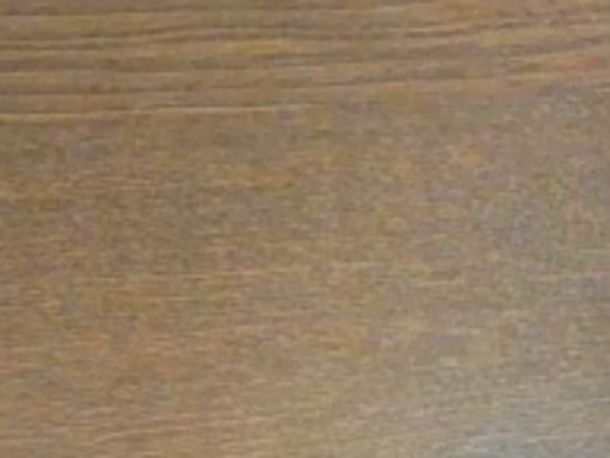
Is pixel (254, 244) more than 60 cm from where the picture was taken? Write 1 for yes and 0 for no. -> 0
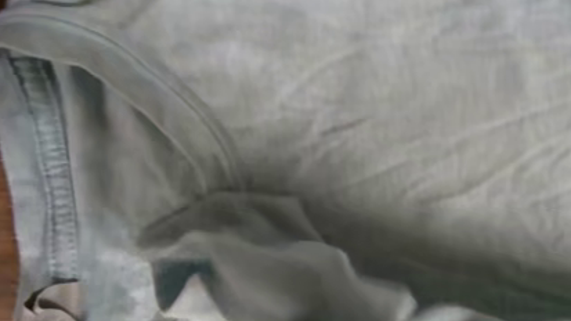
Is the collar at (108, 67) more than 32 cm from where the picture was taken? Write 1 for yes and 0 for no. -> 0
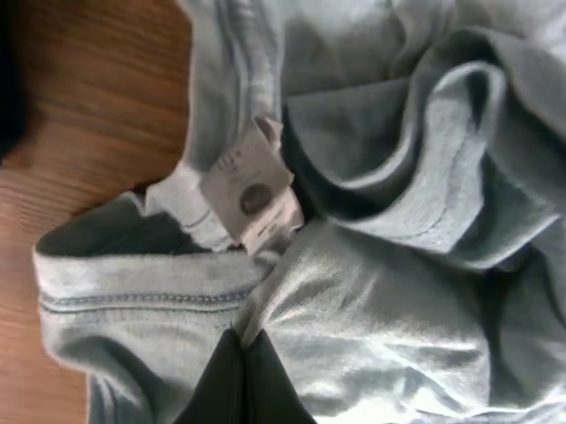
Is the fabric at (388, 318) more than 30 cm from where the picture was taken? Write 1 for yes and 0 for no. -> 0
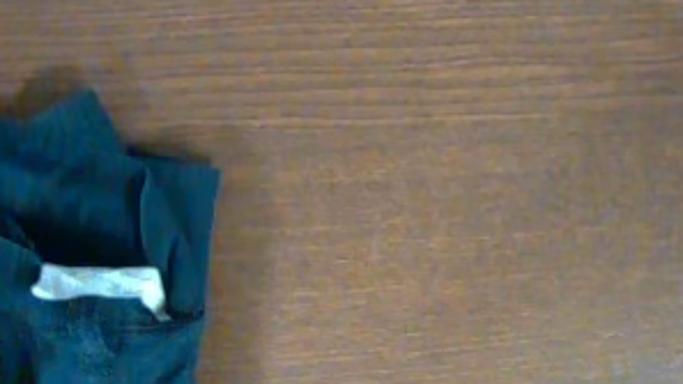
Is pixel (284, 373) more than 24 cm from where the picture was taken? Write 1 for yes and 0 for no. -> 1
